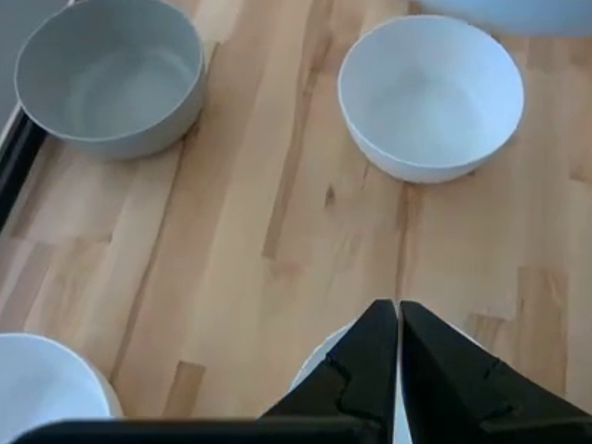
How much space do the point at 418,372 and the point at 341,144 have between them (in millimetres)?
385

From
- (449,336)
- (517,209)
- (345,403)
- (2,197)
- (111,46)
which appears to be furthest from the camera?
(111,46)

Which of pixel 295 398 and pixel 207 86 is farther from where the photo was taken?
pixel 207 86

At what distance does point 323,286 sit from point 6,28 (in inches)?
70.60

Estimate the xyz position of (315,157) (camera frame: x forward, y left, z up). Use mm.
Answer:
(450, -20, 60)

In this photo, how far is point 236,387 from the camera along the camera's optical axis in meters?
0.379

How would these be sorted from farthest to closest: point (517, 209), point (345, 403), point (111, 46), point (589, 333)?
point (111, 46) → point (517, 209) → point (589, 333) → point (345, 403)

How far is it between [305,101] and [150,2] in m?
0.166

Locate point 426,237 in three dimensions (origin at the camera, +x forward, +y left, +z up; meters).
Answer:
(0.409, -0.115, -0.014)

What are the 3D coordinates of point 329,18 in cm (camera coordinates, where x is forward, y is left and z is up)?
(51.2, -3.7, 21.5)

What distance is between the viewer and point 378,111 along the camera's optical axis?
449mm

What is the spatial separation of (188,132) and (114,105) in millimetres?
79

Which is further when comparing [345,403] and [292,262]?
[292,262]

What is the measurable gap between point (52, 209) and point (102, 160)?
2.41 inches

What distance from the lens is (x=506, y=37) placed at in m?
0.484

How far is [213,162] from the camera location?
1.500 feet

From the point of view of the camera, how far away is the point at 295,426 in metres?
0.034

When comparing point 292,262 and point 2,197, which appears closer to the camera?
point 292,262

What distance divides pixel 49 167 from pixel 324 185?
25.4 centimetres

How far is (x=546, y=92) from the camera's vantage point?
17.90 inches

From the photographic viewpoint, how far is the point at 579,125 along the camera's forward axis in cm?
43.8

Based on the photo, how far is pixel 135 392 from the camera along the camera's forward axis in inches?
15.16

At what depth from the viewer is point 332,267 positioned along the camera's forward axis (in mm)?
408
